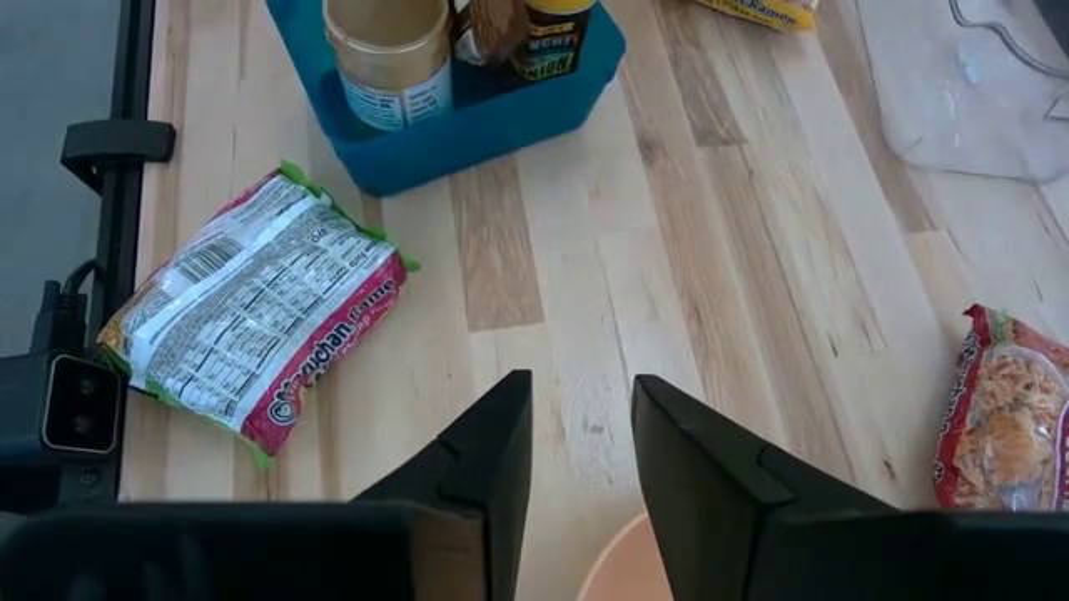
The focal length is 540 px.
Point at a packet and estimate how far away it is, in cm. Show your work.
Pixel: (273, 292)
Opposite edges: (176, 407), (337, 208)
Size in pixels = sqrt((337 - 176)**2 + (407 - 208)**2) = 256 px
Actual size ~ 12.7 cm
Depth = focal length * actual size / size in pixels = 540 * 12.7 / 256 = 26.8 cm
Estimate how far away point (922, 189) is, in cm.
39.7
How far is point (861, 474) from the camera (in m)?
0.318
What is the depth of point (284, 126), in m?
0.355
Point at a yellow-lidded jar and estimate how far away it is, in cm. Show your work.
Pixel: (388, 34)
Opposite edges: (338, 66), (448, 62)
Size in pixels = sqrt((448 - 338)**2 + (66 - 62)**2) = 110 px
Actual size ~ 5.4 cm
Depth = focal length * actual size / size in pixels = 540 * 5.4 / 110 = 26.5 cm
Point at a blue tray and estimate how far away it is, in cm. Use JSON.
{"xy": [506, 116], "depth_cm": 31.9}
